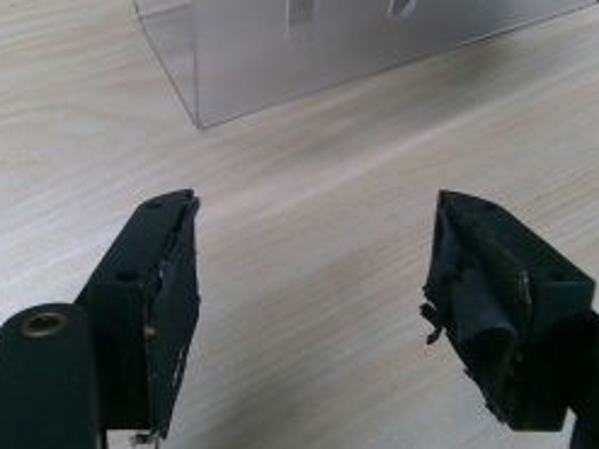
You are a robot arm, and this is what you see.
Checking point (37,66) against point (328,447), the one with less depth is point (328,447).
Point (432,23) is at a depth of 19.5 cm.
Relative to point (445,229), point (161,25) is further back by 10.1 cm.
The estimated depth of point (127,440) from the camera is 13.1 cm.
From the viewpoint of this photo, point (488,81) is 21.3 cm away.
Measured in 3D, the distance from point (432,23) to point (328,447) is 15.0 cm.
